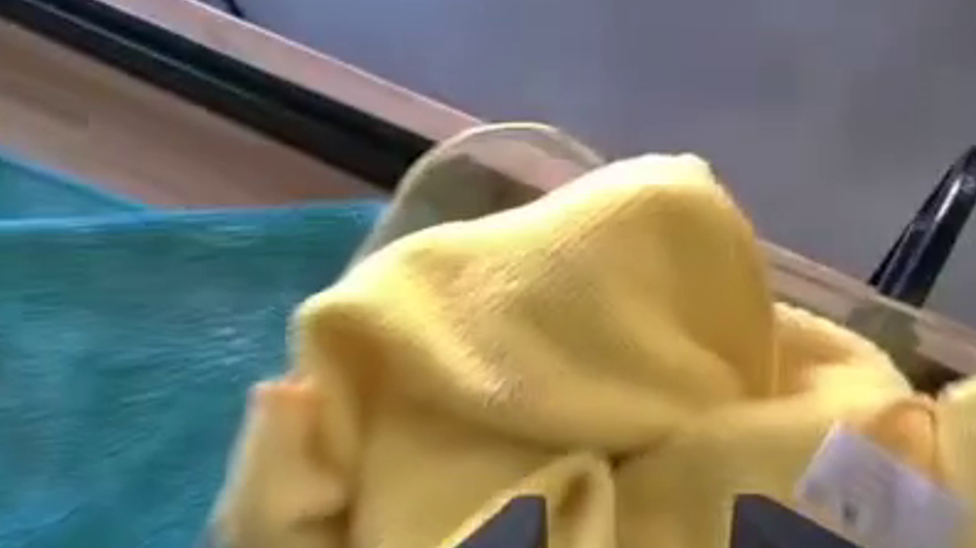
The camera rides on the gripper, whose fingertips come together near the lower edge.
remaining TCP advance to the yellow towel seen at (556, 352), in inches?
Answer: 3.0
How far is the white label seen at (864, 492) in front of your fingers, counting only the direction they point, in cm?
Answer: 7.3
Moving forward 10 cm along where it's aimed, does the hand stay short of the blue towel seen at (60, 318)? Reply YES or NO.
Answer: YES
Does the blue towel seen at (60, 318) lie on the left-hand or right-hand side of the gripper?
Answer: left
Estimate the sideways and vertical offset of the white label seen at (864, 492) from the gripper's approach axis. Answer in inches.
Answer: right by 2.3, then down by 1.3
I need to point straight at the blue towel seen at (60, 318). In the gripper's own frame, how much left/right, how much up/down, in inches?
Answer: left by 8.2, then down by 1.0
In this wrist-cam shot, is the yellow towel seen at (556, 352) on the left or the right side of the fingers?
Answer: left
